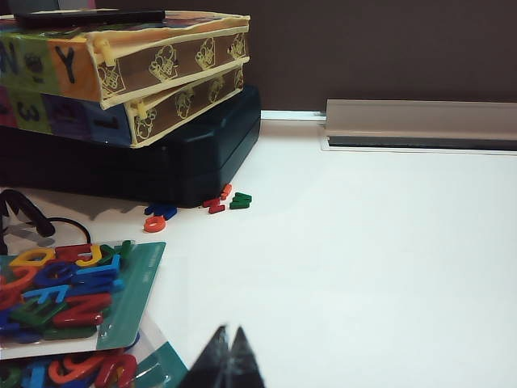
**Question:** How far forward is the black case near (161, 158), measured from the fingertips along where the gripper points?
1: 95 millimeters
2: 171 millimeters
3: 310 millimeters
4: 52 millimeters
**Answer:** 3

**Question:** How far must the fingertips go to be at the loose letters?
1: 630 millimeters
2: 191 millimeters
3: 347 millimeters
**Answer:** 3

**Question:** Compared with the jaws, is the black case on the left or the right?
1: right
2: left
**Answer:** 2

